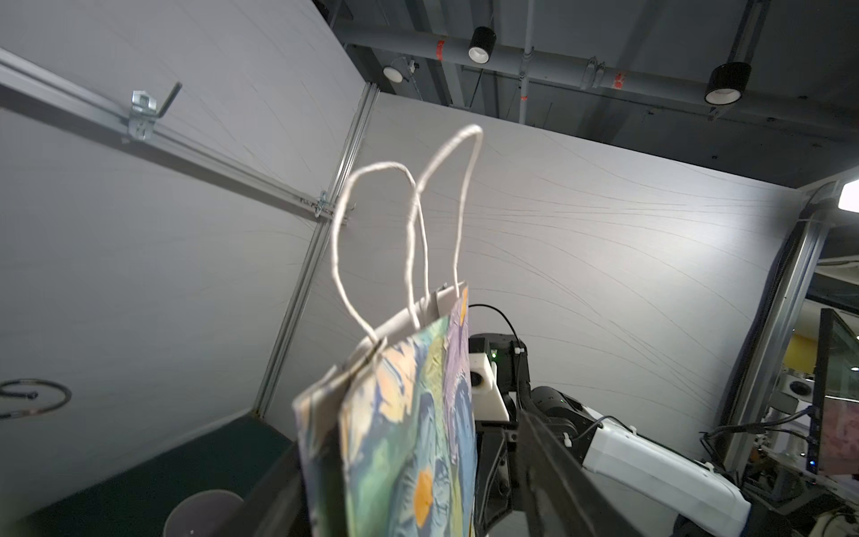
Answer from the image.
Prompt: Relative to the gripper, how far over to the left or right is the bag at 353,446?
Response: Left 1.7 centimeters

